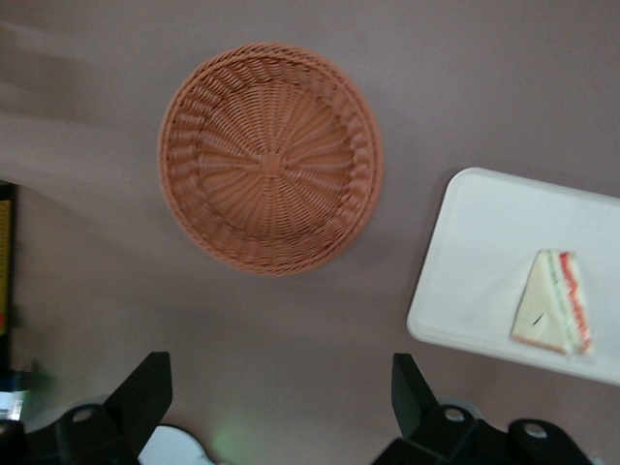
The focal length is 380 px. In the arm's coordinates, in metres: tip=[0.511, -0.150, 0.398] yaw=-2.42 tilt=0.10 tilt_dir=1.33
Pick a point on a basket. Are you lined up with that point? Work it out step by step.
Basket: pixel (269, 160)
Where the gripper would land: (323, 215)
Gap right in the image ≈ -0.074 m
Gap up in the image ≈ 0.077 m
Image right, in the arm's axes = (cos(yaw), sin(yaw)) = (cos(-2.42), sin(-2.42)) = (-0.751, -0.661)
Image up, in the arm's axes = (-sin(yaw), cos(yaw)) = (0.661, -0.751)
Move = gap right * image right + gap up * image up = -0.074 * (-0.751, -0.661) + 0.077 * (0.661, -0.751) = (0.106, -0.009) m
Goal = tip + move = (0.511, -0.150) + (0.106, -0.009) = (0.617, -0.159) m
Distance to move = sqrt(0.106^2 + (-0.009)^2) = 0.106 m
Lined up (within 0.02 m)? 0.106 >= 0.02, so no
